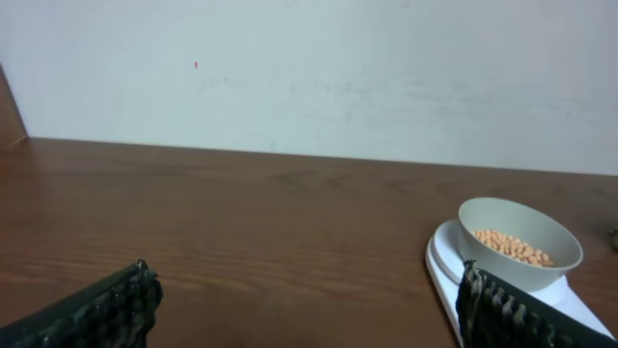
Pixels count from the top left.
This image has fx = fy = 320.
In the pointing direction, the distance still to close between the jaws and the scale at [445, 261] is 7.9in.
Ignoring sideways offset, the bowl at [486, 213] is ahead of the fingertips along the approach axis by 10.1in.
To be in line with the scale at [445, 261], the fingertips should slide 5.9in right.
